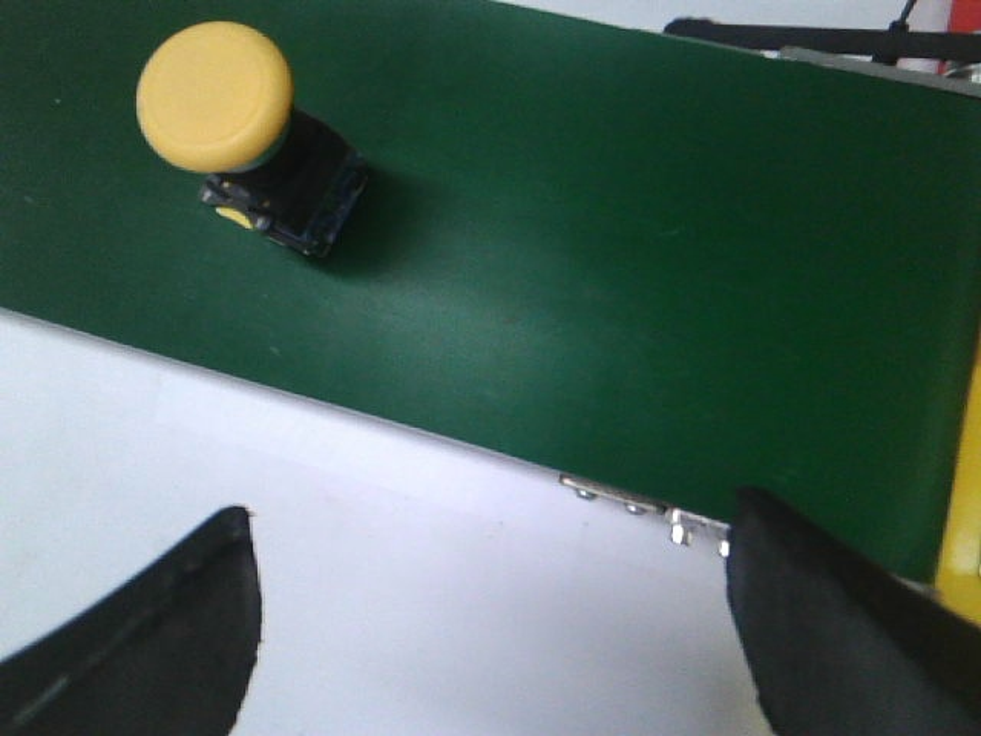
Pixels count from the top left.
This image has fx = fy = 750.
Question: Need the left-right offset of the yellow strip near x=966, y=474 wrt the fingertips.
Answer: 14.1 centimeters to the right.

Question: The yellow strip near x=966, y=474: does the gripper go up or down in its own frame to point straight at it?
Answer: Down.

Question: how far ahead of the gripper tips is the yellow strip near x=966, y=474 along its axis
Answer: Approximately 10.5 centimeters.

